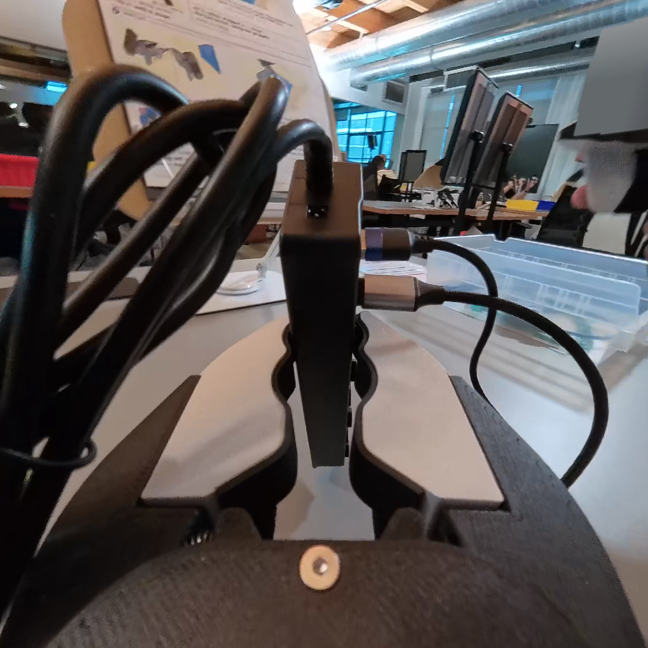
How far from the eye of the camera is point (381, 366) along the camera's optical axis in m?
0.096

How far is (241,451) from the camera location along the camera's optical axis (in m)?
0.071

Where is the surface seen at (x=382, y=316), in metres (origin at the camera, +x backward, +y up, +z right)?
(-0.497, 0.007, 0.086)

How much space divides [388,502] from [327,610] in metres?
0.028

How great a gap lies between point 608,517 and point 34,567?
28.8cm

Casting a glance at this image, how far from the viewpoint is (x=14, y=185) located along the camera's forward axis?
135.1 cm

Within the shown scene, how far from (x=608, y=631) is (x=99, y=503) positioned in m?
0.084

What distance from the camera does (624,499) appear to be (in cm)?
22.0

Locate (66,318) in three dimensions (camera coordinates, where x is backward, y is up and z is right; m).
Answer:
(-0.061, 0.001, -0.046)

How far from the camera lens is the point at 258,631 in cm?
4.2

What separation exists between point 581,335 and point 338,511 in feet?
1.304

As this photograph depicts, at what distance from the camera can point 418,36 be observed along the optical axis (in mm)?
5185

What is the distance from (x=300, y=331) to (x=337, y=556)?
0.065 metres

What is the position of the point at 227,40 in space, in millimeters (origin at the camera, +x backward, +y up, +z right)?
(-447, 358, -122)

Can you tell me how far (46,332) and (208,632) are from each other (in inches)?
1.95

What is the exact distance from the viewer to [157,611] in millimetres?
44

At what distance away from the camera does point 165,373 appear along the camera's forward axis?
0.320 metres

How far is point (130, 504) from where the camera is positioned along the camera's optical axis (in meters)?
0.061
